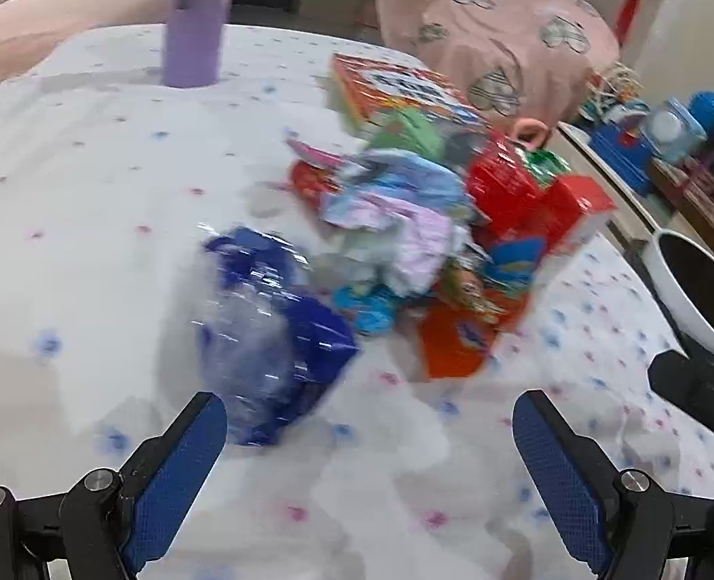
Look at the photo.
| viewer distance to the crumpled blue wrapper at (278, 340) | 14.6 cm |
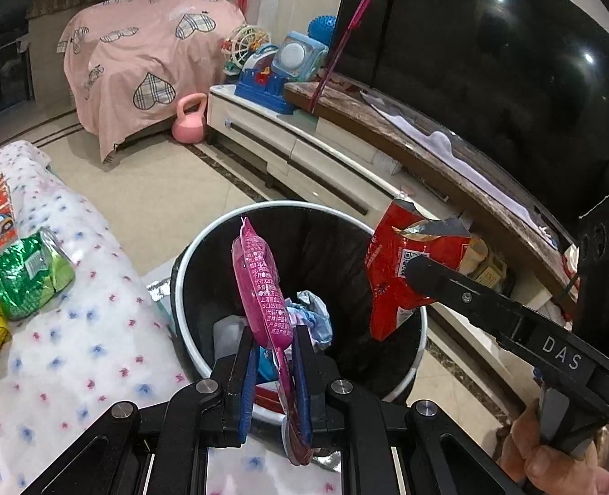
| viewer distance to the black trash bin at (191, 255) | 20.1 cm |
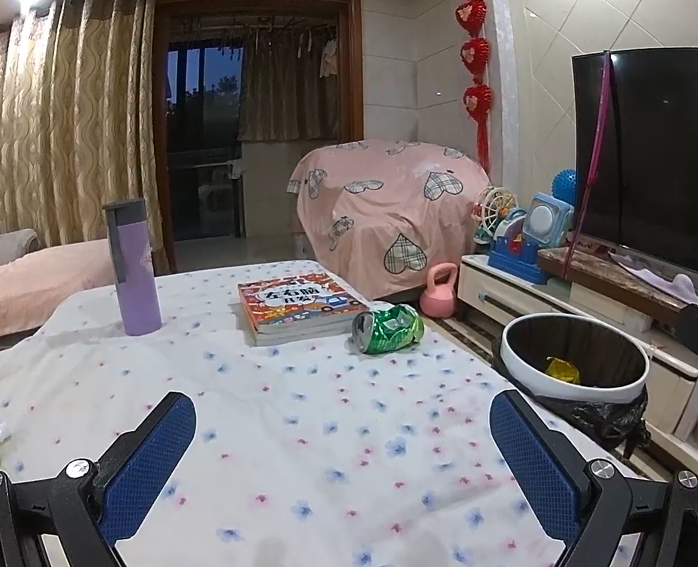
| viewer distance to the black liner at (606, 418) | 26.9 cm |
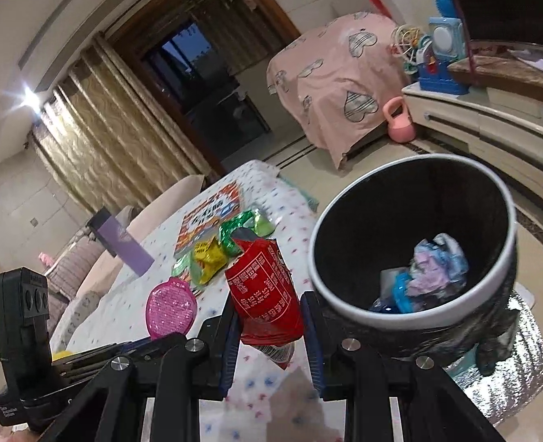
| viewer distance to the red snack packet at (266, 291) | 10.0 cm |
